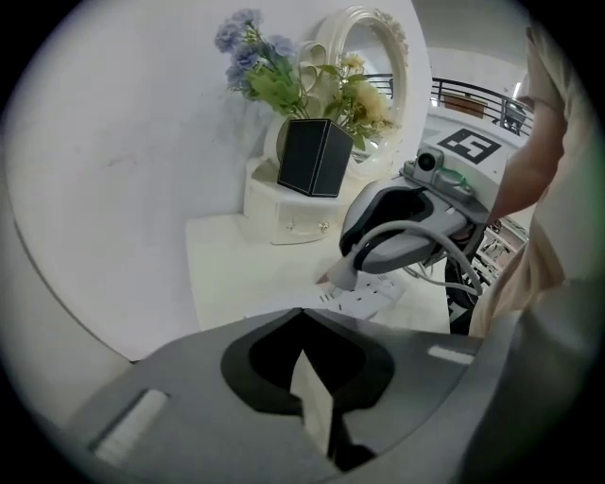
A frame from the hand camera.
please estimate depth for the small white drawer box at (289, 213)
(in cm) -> 22.3
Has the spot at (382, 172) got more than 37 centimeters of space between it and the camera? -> yes
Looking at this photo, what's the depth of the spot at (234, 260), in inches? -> 8.2
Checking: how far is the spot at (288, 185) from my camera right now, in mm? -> 248
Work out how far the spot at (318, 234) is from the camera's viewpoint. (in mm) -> 282
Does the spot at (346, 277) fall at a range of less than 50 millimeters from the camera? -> no
